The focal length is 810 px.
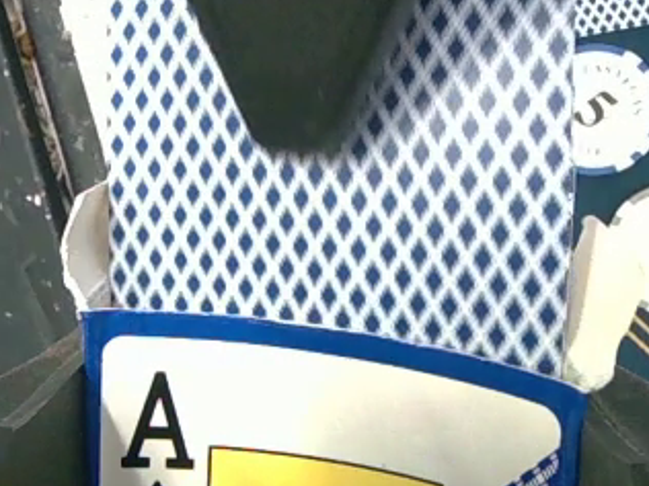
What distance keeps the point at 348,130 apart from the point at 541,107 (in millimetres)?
22

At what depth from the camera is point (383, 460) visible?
101mm

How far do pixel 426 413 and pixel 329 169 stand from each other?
0.105 ft

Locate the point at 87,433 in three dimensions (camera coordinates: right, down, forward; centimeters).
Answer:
(-3.1, 2.5, 10.9)

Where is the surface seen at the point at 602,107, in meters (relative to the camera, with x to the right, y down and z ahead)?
(0.084, -0.041, 0.238)

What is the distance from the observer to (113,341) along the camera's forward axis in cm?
10.5

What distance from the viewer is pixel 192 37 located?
10.3 centimetres

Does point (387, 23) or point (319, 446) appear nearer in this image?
point (387, 23)

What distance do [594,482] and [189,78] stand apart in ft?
0.225

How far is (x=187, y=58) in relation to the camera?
0.103 meters

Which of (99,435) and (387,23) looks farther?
(99,435)

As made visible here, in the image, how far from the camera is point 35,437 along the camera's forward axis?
9.3cm

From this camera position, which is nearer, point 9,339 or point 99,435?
point 99,435

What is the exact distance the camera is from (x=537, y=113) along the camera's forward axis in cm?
9.1

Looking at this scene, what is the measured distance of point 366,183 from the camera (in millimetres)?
98

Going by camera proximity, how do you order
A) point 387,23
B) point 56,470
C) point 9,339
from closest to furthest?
point 387,23 < point 56,470 < point 9,339

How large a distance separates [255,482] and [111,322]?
0.028m

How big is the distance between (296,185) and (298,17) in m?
0.024

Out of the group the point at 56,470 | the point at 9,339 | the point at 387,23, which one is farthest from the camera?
the point at 9,339

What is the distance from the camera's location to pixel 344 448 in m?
0.102

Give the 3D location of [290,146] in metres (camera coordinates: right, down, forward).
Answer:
(-0.004, -0.012, 0.096)

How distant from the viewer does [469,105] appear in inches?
3.65
